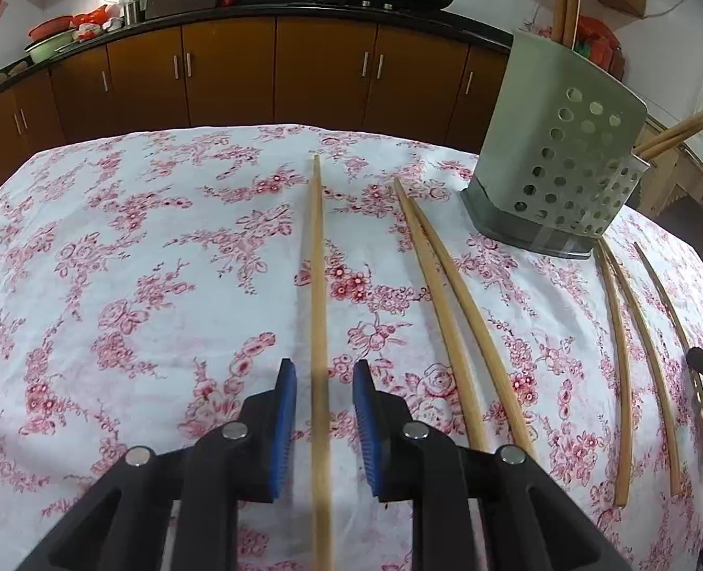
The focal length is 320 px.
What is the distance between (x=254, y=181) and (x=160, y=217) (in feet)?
0.24

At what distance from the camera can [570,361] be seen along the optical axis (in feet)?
0.50

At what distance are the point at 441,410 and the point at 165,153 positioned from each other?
28.5 centimetres

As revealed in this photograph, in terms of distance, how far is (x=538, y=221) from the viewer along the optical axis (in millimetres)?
197

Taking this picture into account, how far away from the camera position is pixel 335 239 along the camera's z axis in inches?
7.31

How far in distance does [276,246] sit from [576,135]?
0.20 m

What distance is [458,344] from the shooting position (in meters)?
0.15

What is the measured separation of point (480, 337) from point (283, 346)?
0.10m

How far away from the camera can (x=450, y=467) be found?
0.209 feet

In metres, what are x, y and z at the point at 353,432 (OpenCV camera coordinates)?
(0.001, 0.057, 0.116)

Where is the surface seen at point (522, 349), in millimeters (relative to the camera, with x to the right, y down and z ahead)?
(93, 33, 154)

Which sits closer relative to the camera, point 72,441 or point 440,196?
point 72,441

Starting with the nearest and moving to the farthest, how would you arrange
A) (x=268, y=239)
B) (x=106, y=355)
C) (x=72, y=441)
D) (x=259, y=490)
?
(x=259, y=490), (x=72, y=441), (x=106, y=355), (x=268, y=239)

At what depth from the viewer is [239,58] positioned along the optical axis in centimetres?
96.1

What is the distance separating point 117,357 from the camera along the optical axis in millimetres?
115

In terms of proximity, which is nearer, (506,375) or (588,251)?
(506,375)

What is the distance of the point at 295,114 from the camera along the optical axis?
3.892ft

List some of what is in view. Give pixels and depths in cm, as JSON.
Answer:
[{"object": "pale green perforated utensil holder", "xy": [555, 160], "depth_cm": 16.1}, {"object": "long wooden chopstick", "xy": [318, 286], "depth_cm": 16.0}, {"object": "table", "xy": [89, 290], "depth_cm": 13.4}]
